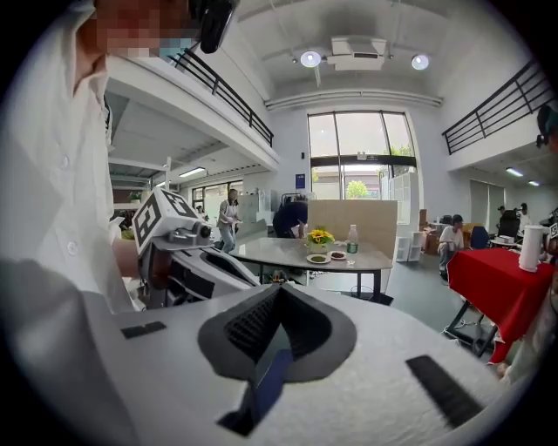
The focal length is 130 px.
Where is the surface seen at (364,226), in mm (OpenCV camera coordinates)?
(903, 95, 1257)

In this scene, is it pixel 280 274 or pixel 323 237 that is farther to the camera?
pixel 280 274

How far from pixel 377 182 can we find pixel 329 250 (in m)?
3.898

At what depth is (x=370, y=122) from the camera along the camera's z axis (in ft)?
10.804

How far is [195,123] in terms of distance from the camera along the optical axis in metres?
1.507

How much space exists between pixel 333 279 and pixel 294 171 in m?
3.248

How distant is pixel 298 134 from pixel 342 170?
5.954ft

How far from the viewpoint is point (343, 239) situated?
4.378 feet

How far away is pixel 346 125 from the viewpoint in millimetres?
3561

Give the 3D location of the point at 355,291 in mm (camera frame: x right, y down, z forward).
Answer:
(868, 846, 1282)

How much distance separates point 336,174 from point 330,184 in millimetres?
348

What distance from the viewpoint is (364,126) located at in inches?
132.99

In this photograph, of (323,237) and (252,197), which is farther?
(252,197)

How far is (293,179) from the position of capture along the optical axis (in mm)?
3999

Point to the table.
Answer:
[303,253]

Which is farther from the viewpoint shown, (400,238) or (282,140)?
(282,140)

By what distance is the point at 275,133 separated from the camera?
4.096 meters

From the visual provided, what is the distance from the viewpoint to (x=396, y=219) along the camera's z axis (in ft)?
3.756
